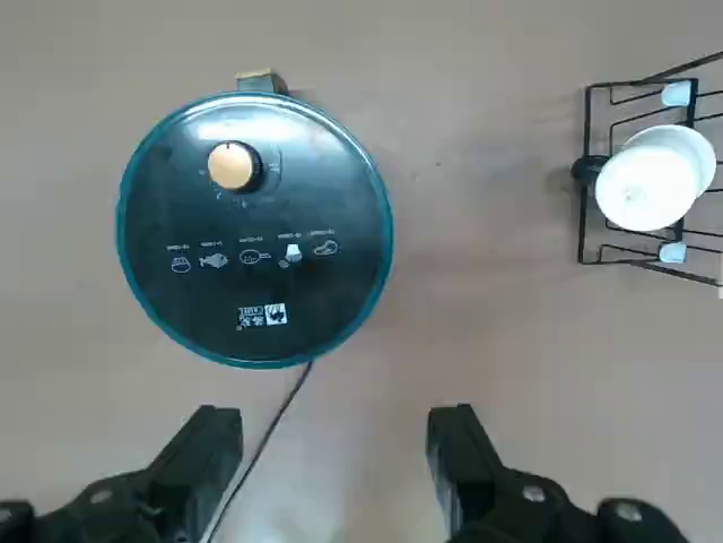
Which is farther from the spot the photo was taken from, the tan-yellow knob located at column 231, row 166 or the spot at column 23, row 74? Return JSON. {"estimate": "spot at column 23, row 74"}
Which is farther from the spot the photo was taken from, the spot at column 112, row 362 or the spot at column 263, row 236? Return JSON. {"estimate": "spot at column 112, row 362"}
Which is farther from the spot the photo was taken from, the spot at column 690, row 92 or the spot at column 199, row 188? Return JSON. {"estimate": "spot at column 690, row 92"}
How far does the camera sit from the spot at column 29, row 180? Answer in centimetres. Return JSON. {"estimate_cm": 57.8}
